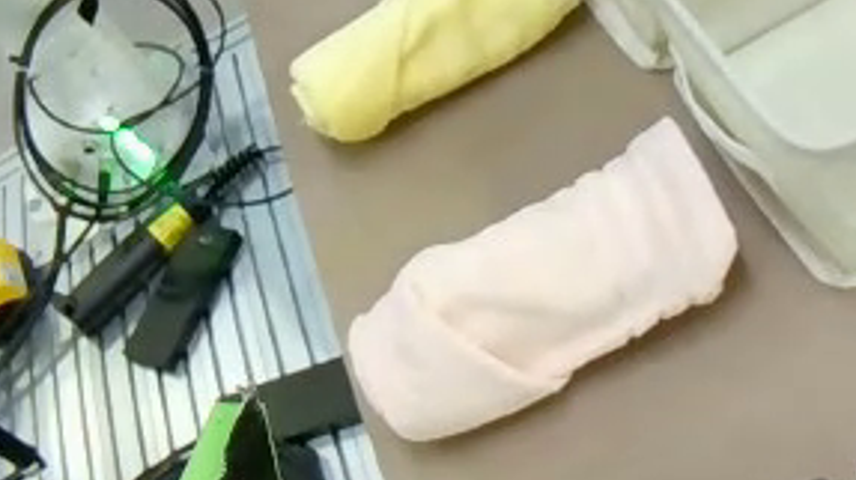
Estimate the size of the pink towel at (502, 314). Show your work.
Real size ≈ 23.5 cm
Edge pixels: (362, 391), (718, 197)
Apparent size = √((718 - 362)² + (391 - 197)²) = 405 px
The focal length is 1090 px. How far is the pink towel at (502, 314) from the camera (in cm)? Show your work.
Distance = focal length · real size / apparent size = 1090 · 23.5 / 405 = 63.2 cm
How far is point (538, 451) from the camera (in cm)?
60.8
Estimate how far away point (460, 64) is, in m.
0.788
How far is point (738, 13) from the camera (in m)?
0.741
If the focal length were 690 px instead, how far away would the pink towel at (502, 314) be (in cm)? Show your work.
Distance = focal length · real size / apparent size = 690 · 23.5 / 405 = 40.0 cm
